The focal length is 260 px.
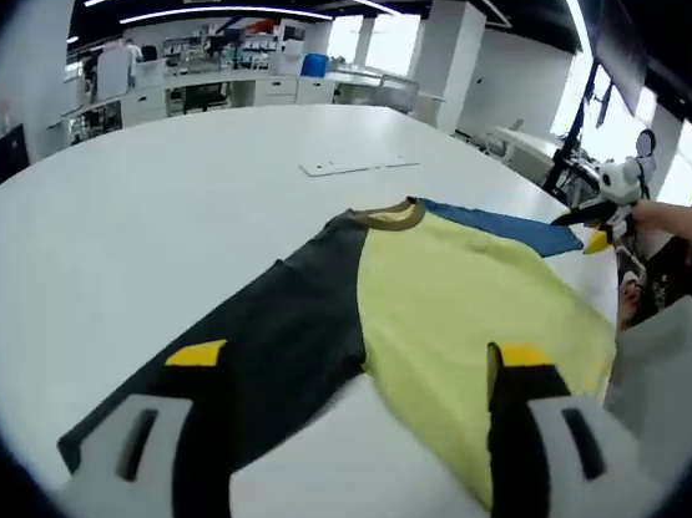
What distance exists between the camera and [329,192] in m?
0.42

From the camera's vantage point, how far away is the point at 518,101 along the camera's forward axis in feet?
10.86

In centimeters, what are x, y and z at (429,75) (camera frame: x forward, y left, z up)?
(341.5, -137.1, 302.2)

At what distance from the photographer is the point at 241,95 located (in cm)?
205.5

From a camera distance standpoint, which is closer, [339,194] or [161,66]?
[339,194]

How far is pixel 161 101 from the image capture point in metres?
1.36

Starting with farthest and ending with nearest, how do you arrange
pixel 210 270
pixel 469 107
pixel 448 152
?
1. pixel 469 107
2. pixel 448 152
3. pixel 210 270

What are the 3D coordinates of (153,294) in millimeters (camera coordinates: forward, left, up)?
(218, 199, -42)

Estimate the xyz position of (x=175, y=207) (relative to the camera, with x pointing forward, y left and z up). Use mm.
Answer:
(324, 253, 70)

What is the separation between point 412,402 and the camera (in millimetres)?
187

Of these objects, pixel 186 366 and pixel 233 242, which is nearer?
pixel 186 366

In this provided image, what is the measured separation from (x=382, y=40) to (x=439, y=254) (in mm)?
6608

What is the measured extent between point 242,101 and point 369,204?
242.0 centimetres

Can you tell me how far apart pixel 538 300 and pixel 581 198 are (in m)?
2.01

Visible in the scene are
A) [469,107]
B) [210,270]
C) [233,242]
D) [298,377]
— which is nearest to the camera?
[298,377]

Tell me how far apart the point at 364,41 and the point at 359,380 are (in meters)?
7.20

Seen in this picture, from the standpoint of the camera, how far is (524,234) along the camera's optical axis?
0.42m

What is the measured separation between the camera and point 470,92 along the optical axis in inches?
155.43

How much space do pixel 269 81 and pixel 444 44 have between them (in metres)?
3.16

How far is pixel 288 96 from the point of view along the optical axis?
1980 millimetres

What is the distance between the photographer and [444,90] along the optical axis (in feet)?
10.97

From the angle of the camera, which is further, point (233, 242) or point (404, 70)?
point (404, 70)

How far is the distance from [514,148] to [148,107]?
3196mm
